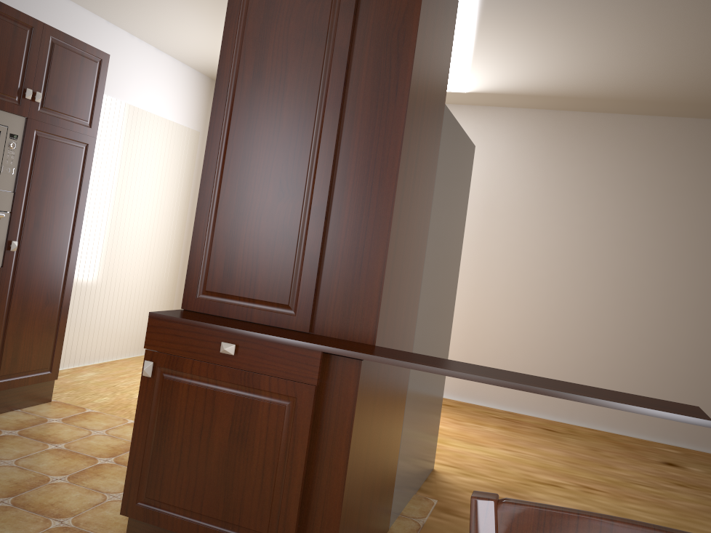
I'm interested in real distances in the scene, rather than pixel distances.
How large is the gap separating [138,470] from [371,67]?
154 centimetres

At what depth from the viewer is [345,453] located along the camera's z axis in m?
2.01

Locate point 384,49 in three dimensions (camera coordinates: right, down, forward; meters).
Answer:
(0.10, -0.73, 2.12)

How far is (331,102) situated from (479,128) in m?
3.44

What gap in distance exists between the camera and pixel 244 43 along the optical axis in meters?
2.27

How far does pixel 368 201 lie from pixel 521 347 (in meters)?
3.45

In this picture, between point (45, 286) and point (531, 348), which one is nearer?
point (45, 286)

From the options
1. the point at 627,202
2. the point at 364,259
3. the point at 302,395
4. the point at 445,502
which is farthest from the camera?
the point at 627,202

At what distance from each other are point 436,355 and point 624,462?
72.8 inches

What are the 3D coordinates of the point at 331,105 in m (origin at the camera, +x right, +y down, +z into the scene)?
(-0.08, -0.55, 2.16)

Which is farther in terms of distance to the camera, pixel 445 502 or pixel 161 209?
pixel 161 209

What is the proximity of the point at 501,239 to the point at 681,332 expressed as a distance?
58.5 inches

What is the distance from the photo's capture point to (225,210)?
2.28 metres

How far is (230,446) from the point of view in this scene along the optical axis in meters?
2.06

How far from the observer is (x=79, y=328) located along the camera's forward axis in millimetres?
4647

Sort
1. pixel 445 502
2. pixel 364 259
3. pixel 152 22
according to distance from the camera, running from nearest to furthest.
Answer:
pixel 364 259 → pixel 445 502 → pixel 152 22

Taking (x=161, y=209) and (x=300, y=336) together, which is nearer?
(x=300, y=336)

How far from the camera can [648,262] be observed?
4.93m

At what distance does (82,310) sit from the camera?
4.65 meters

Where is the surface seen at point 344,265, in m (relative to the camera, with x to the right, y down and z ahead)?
(-0.04, 0.00, 2.15)

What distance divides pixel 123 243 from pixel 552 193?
3406 millimetres

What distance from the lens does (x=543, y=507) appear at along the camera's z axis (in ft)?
1.54

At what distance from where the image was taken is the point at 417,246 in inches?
98.2
